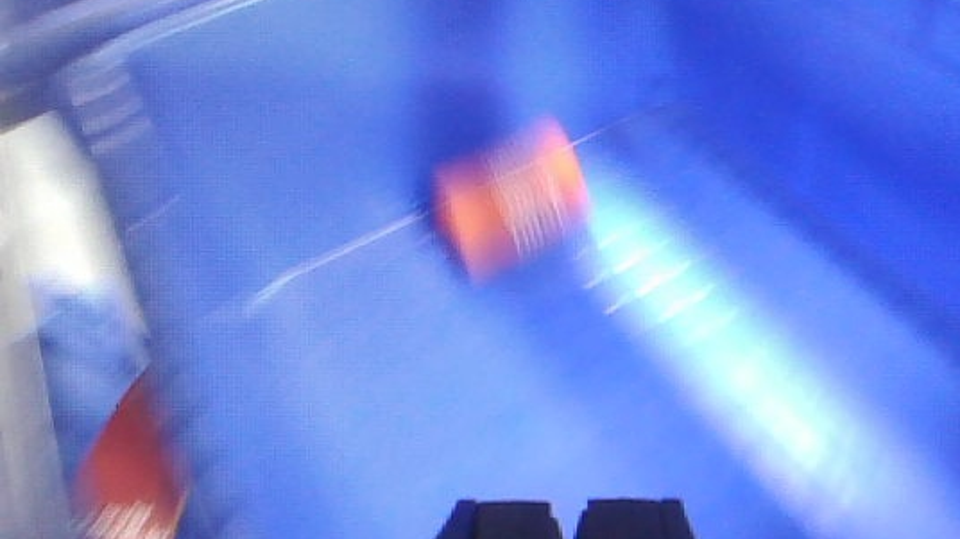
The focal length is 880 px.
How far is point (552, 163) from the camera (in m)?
0.49
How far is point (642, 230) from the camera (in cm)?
48.3
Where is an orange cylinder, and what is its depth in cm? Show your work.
Pixel: (509, 196)
Opposite edges: (440, 236), (580, 159)
Apparent size = sqrt((580 - 440)^2 + (236 - 159)^2) = 160 px
Real size ≈ 9.1 cm
Distance = focal length * real size / apparent size = 880 * 9.1 / 160 = 50.0 cm
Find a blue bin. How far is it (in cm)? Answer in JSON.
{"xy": [932, 187], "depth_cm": 39.5}
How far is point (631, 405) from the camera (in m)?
0.41
